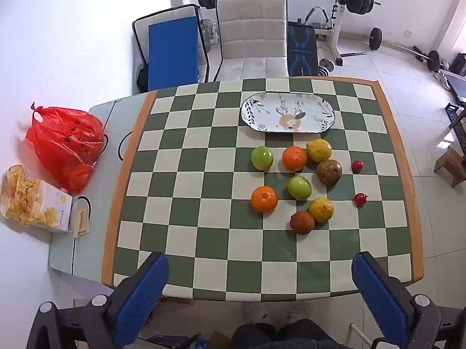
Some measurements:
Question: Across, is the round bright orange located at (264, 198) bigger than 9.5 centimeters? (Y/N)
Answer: N.

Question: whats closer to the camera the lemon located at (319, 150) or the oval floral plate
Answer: lemon

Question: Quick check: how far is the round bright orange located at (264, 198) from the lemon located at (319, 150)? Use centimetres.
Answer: 18.2

